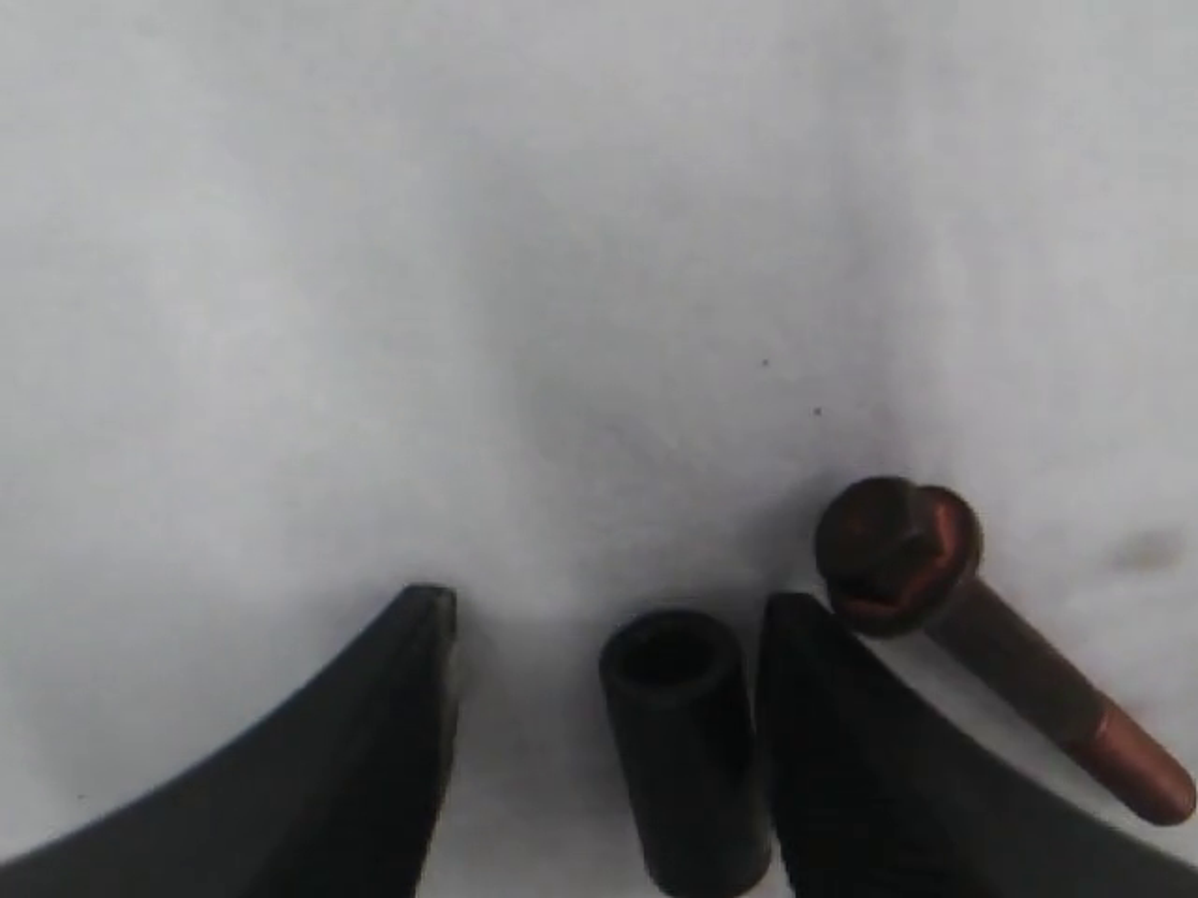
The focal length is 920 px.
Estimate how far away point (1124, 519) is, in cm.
12.5
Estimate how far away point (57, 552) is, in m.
0.119
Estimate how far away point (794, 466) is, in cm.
12.0
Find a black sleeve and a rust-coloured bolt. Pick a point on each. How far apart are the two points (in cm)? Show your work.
Black sleeve: at (684, 749), depth ~ 11.3 cm
Rust-coloured bolt: at (994, 644), depth ~ 11.5 cm
Gap across the image ~ 4.0 cm
Depth gap = 11.5 - 11.3 = 0.2 cm
Total distance = sqrt(gap across the image**2 + depth gap**2) = sqrt(4.0**2 + 0.2**2) = 4.0 cm
